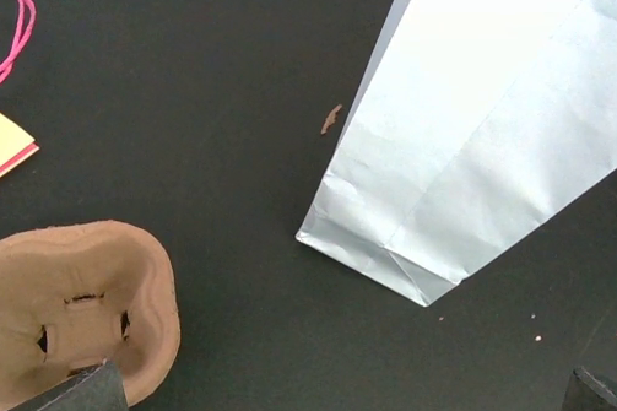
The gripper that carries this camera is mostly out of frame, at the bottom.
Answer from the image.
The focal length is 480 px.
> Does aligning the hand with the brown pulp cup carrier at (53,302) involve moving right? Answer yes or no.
no
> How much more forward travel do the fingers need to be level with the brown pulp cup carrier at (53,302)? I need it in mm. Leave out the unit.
161
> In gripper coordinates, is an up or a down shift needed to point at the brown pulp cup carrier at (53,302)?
down
